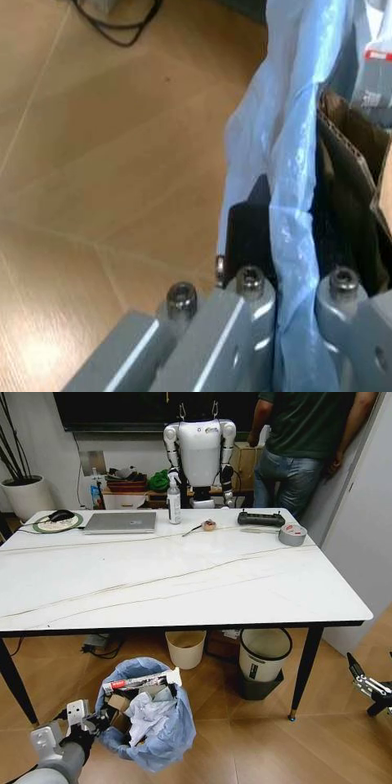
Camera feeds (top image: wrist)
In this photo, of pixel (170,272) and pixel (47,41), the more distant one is pixel (47,41).
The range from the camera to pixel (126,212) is 73.3 cm.
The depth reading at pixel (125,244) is 71.1 cm.
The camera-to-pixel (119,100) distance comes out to 81.6 cm.
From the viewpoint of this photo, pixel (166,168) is 78.0 cm away.
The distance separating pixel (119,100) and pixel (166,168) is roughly 16.6 cm.
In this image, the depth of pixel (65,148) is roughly 75.7 cm.
